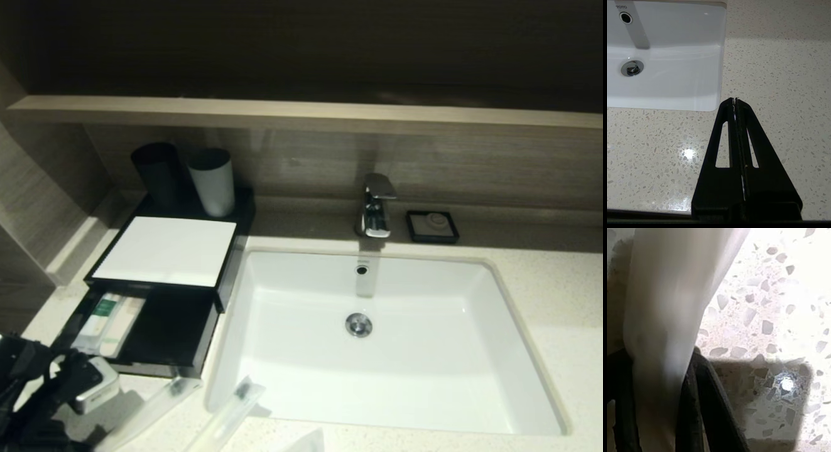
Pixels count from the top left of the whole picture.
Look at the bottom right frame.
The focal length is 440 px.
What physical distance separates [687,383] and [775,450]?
0.05 m

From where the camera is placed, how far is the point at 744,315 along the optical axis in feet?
0.41

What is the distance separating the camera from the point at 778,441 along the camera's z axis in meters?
0.14

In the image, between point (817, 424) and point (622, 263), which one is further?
point (817, 424)

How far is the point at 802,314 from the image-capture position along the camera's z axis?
130mm

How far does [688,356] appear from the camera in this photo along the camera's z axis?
0.12 metres

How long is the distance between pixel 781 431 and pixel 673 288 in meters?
0.06

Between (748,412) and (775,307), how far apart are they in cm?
3.3

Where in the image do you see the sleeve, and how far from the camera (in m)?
(687, 251), 0.109 m

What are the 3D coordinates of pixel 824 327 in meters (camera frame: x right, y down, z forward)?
(0.028, -0.003, 0.132)

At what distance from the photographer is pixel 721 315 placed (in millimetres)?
125

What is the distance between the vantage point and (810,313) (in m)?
0.13

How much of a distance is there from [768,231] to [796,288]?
17 millimetres

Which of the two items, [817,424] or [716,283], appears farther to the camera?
[817,424]

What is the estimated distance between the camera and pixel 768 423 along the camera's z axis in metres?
0.14

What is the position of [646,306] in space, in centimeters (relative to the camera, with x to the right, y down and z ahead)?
(-1.9, -0.9, 11.5)

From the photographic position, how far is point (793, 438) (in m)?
0.14
